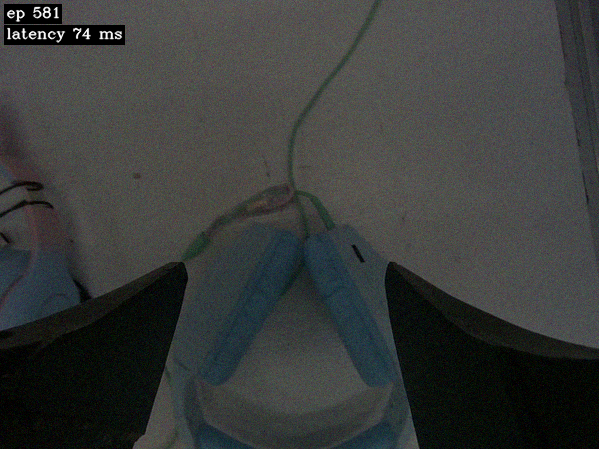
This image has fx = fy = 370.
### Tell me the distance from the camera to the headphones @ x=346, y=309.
0.249 metres

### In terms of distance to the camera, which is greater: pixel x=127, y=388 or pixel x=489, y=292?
pixel x=489, y=292

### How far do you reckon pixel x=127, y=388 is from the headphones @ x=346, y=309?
0.169 metres

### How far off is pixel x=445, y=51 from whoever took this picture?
0.321 metres

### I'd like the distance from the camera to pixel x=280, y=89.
0.317 metres

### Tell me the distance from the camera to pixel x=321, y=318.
0.321 metres

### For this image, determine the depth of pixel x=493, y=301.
0.325 metres

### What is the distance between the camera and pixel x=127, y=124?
0.314 metres

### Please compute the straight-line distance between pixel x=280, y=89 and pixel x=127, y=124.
0.135 metres

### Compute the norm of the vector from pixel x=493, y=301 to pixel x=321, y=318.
0.155 metres

